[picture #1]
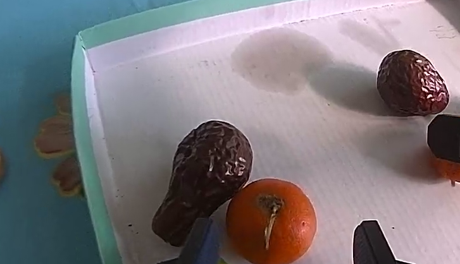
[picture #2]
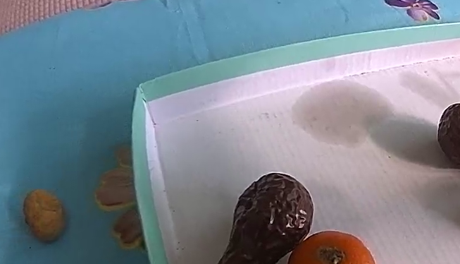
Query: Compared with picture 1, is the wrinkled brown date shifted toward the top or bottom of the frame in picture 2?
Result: bottom
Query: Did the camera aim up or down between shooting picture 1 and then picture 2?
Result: up
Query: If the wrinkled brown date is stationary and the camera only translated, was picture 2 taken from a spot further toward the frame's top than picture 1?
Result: yes
